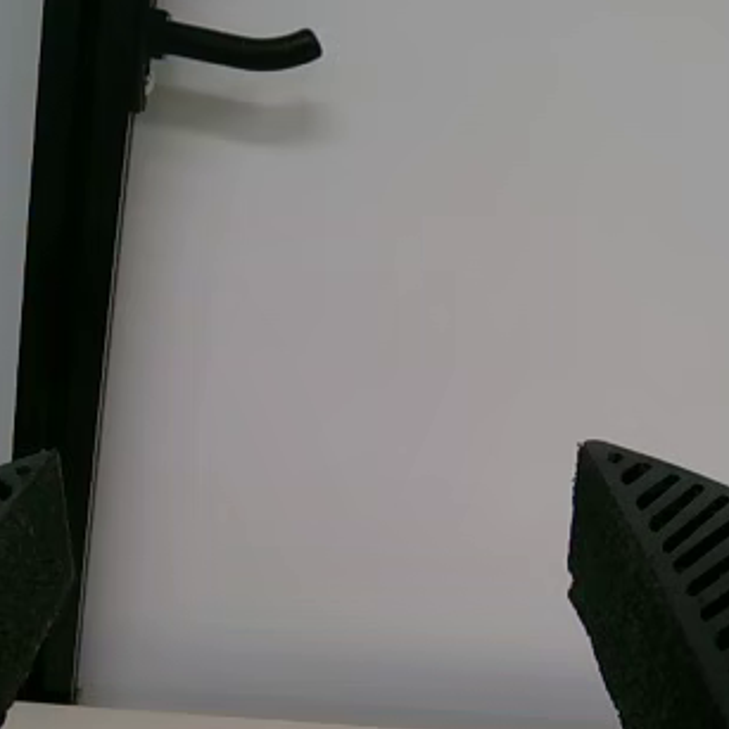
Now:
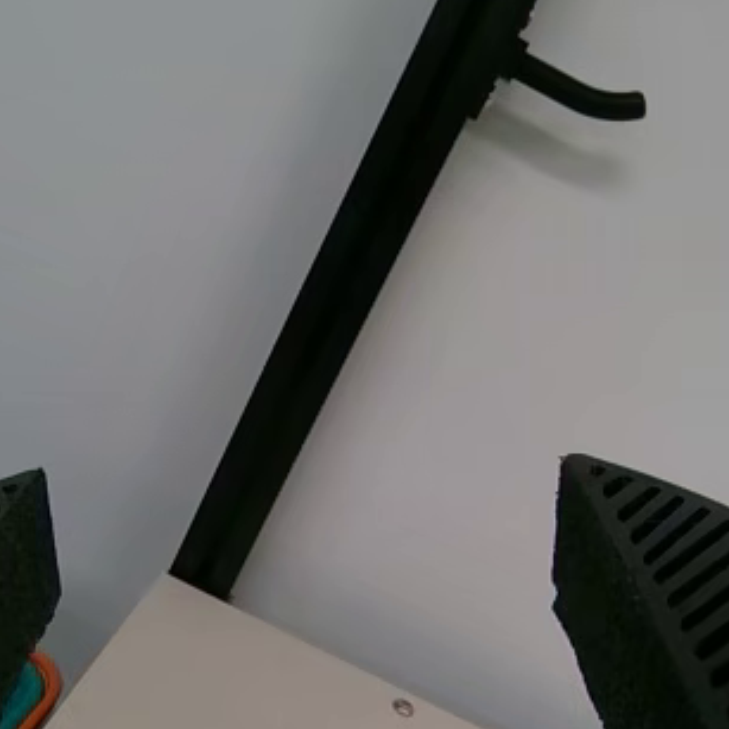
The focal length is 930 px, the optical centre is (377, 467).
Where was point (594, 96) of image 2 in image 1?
[258, 46]
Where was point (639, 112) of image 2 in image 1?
[315, 52]
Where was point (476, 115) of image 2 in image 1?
[140, 106]
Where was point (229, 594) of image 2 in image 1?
[72, 691]
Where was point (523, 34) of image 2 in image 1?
[158, 3]
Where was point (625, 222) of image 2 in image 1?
[339, 167]
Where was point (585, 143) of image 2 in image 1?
[271, 99]
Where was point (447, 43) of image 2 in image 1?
[77, 37]
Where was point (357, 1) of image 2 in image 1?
out of view
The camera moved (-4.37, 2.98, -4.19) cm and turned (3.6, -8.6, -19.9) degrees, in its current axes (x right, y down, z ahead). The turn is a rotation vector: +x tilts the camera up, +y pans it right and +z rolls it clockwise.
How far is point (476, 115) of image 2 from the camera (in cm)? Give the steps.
Match in image 1: (140, 106)
Lens distortion: small
Corrected for the turn = (140, 106) rotated by (-3.6, 8.6, 19.9) degrees = (406, 143)
Parallax in x = 406 - 476 = -70 px
Pixels from centre = 406 - 377 = 29 px
Depth = (focal length * move right - pixels from centre * move ahead) / parallax = (930 * (-4.37) - 29 * (-4.19)) / (-70) = (-4064.1 - (-121.51)) / (-70) = -3942.59 / (-70) = 56.3 cm
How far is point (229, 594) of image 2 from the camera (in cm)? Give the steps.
Match in image 1: (72, 691)
Lens distortion: small
Corrected for the turn = (72, 691) rotated by (-3.6, 8.6, 19.9) degrees = (150, 651)
Parallax in x = 150 - 229 = -79 px
Pixels from centre = 150 - 377 = -227 px
Depth = (focal length * move right - pixels from centre * move ahead) / parallax = (930 * (-4.37) - (-227) * (-4.19)) / (-79) = (-4064.1 - 951.13) / (-79) = -5015.23 / (-79) = 63.5 cm
